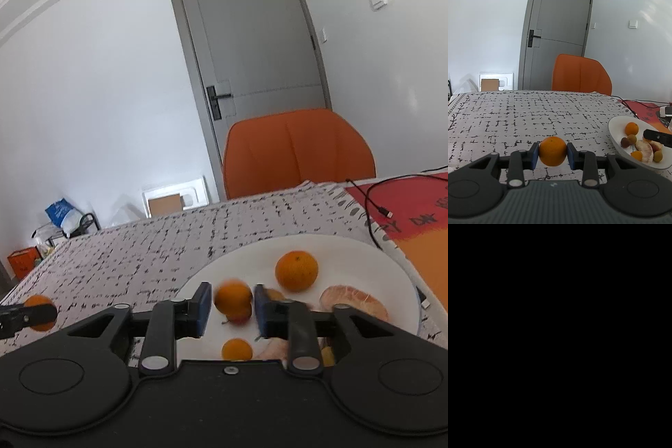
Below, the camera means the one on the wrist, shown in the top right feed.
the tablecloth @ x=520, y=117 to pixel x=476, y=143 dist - 13.6 cm
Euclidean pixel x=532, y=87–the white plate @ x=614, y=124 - 153.6 cm
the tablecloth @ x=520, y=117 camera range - 32.0 cm
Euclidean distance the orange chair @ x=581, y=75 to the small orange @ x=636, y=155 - 70.9 cm
